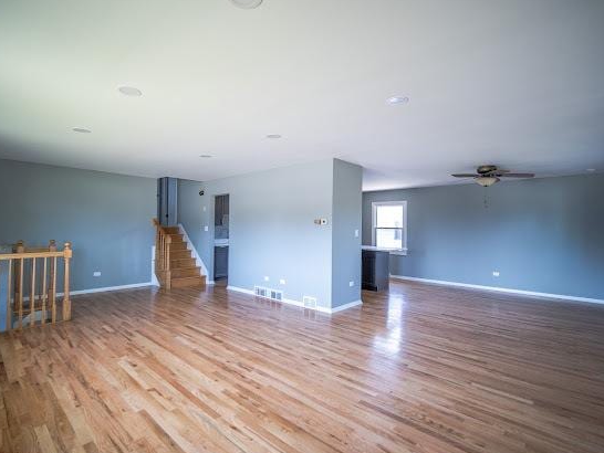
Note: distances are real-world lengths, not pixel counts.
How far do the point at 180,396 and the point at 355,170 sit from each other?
14.6 ft

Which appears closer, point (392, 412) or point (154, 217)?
point (392, 412)

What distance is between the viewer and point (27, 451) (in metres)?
1.82

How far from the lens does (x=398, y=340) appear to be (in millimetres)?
3908

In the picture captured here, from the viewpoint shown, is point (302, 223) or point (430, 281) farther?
point (430, 281)

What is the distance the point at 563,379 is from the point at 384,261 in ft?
14.2

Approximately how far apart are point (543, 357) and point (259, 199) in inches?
197

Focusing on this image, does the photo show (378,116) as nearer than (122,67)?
No

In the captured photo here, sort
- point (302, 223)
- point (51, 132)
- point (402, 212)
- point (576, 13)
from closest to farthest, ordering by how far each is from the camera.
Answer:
point (576, 13) < point (51, 132) < point (302, 223) < point (402, 212)

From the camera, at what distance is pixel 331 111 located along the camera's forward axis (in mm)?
3093

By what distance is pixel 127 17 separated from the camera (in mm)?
1733

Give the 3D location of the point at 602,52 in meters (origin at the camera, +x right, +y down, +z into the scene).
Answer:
(1.91, -1.11, 2.04)

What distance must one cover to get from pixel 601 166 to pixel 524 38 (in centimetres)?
530

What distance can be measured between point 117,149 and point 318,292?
3880 mm

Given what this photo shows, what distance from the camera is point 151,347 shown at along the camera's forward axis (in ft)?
11.5

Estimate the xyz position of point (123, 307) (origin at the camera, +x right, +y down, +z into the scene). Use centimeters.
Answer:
(-309, 141, 527)

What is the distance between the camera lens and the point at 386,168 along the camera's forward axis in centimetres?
594

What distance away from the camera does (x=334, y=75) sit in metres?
2.38

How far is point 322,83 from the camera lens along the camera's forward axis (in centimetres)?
251

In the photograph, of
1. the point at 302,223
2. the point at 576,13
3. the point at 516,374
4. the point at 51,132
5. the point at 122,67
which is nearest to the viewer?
the point at 576,13

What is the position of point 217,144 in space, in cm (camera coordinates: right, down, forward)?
(-119, -115, 435)

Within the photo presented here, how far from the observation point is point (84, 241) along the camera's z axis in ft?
21.0

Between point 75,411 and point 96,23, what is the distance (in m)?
2.63
